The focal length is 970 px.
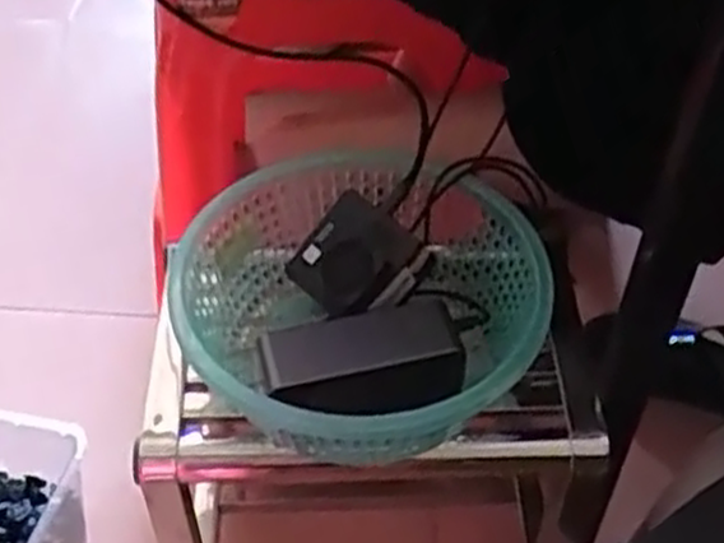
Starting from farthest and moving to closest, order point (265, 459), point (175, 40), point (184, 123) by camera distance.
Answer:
1. point (184, 123)
2. point (175, 40)
3. point (265, 459)

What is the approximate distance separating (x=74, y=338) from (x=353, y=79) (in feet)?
1.458

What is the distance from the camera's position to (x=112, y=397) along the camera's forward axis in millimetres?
1109

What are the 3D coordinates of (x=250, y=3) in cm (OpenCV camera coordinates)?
(-9.1, -21.9, 79.6)

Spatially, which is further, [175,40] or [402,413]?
[175,40]

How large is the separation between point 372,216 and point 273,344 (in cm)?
12.1

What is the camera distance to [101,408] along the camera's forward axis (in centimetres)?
110.4

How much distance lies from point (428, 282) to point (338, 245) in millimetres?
88

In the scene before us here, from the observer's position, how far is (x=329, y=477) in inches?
33.37

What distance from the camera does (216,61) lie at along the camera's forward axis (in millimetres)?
870

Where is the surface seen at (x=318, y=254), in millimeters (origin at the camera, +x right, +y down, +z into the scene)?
(-31, -12, 696)

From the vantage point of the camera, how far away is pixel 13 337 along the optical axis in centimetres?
112.3

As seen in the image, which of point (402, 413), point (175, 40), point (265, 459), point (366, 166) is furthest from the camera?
point (175, 40)

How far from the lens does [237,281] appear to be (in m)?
0.711

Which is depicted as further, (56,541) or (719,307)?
(719,307)

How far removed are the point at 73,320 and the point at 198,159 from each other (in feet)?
0.875

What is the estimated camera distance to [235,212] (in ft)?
2.240

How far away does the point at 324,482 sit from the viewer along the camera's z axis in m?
0.871

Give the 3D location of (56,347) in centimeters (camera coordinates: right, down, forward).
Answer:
(-35.1, 8.7, 112.2)

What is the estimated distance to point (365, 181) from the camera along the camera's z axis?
0.715 meters

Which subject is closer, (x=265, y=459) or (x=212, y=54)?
(x=265, y=459)

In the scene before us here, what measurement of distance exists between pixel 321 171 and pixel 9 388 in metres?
0.581

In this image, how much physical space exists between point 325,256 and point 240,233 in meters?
0.069
